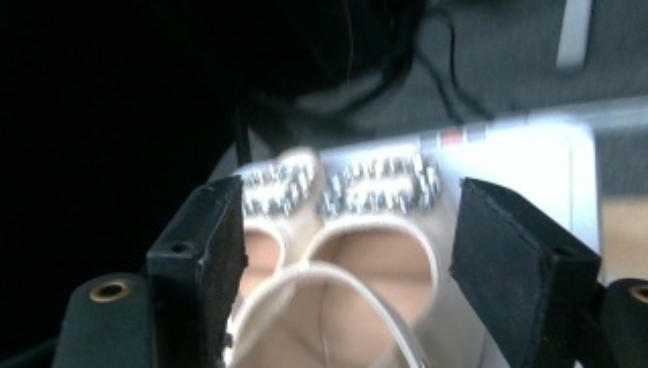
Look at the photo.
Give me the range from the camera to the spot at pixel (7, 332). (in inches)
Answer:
About 45.4 inches
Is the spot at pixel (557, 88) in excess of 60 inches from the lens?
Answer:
Nope
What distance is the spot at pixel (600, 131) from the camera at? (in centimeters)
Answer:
About 110.1 centimeters
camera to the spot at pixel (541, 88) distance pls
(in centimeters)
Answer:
About 127.1 centimeters
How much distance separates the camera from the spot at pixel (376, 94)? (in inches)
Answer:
About 65.0 inches
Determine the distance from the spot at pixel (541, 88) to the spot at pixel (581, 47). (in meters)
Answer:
About 0.149 meters
